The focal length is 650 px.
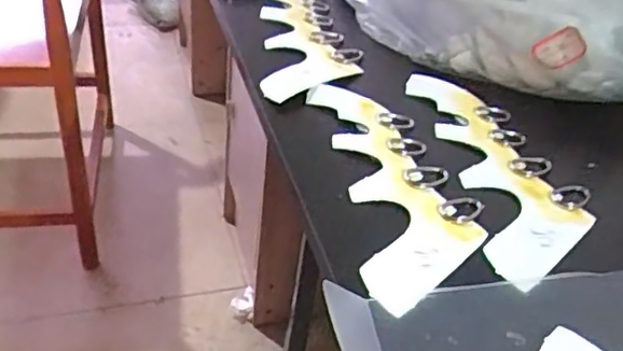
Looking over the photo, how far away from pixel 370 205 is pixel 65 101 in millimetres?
849

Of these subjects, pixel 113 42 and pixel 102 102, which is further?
pixel 113 42

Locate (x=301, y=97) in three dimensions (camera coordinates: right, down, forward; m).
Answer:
(-0.008, -0.061, 0.507)

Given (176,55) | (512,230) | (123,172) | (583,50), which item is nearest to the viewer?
(512,230)

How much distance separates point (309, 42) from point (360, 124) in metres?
0.116

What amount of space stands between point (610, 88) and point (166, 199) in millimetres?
1163

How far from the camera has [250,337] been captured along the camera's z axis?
1.215 m

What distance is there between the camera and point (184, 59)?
6.177 ft

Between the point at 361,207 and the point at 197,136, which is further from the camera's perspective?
the point at 197,136

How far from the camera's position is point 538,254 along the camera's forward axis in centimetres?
39.4

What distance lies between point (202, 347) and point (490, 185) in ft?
2.835

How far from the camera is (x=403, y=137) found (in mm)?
472

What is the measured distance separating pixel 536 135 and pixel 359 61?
0.157 metres

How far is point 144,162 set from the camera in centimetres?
158.4

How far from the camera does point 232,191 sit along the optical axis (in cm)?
140.9

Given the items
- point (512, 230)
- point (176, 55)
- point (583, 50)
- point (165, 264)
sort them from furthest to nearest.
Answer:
1. point (176, 55)
2. point (165, 264)
3. point (583, 50)
4. point (512, 230)

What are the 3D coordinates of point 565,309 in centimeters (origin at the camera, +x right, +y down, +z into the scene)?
(13.5, 7.1, 34.6)

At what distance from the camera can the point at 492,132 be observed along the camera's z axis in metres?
0.492

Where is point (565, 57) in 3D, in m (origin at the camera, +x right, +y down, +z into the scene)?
(0.190, -0.088, 0.488)

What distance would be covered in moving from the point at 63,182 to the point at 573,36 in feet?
4.046

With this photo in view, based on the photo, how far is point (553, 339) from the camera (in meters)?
0.331

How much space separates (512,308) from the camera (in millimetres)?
344

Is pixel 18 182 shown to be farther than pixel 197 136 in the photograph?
No
